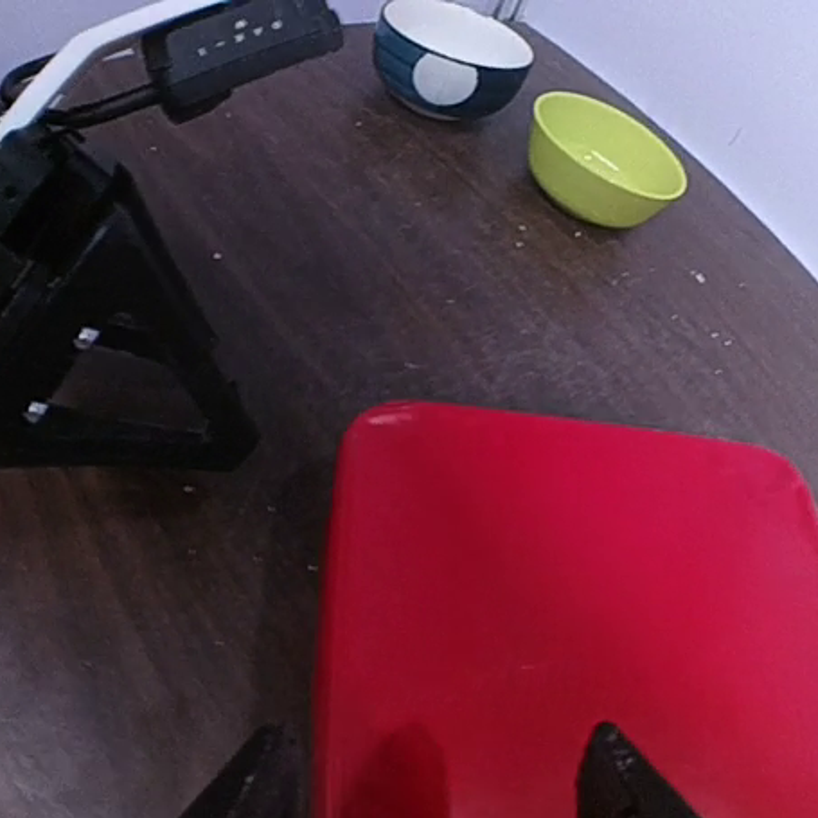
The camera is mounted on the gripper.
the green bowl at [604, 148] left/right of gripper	Right.
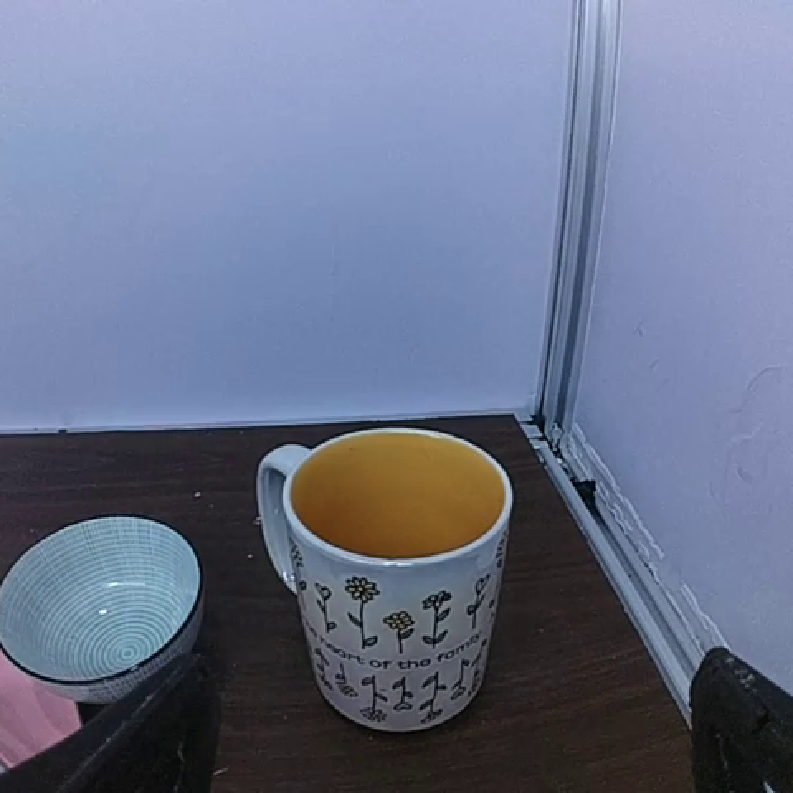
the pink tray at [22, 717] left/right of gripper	Left.
